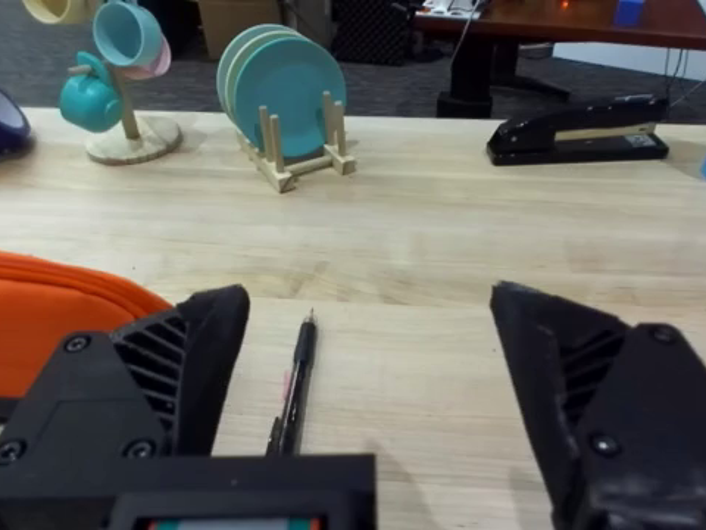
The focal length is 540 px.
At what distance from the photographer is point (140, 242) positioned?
0.47 m

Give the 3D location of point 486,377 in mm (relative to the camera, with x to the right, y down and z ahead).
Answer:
(86, 73, 348)

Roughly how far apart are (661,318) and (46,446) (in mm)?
393

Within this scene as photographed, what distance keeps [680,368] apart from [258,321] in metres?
0.30

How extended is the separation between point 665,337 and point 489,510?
0.19 m

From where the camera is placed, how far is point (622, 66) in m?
2.84

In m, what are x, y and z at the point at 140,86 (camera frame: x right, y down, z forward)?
(-1.177, -0.993, 3.001)

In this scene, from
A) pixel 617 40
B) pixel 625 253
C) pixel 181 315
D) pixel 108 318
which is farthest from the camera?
pixel 617 40

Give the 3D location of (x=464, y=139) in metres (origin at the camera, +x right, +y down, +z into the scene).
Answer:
(0.123, -0.140, 0.593)

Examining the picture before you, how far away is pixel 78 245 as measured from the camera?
465mm

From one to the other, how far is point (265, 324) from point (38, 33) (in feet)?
14.12

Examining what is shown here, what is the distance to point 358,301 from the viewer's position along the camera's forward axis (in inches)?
15.94

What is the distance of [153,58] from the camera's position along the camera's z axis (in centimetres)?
51.6

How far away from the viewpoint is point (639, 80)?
2.73 metres

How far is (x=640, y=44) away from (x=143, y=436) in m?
1.34

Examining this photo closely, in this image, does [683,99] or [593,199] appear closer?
[593,199]

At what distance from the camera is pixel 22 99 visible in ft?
9.60

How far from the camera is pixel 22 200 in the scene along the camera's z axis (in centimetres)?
52.0

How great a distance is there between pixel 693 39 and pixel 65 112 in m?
1.21

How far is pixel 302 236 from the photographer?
467mm

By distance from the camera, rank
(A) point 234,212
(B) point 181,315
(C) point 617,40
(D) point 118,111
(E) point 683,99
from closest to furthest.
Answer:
(B) point 181,315
(A) point 234,212
(D) point 118,111
(C) point 617,40
(E) point 683,99

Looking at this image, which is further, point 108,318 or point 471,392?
point 471,392

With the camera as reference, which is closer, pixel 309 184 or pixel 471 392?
pixel 471 392
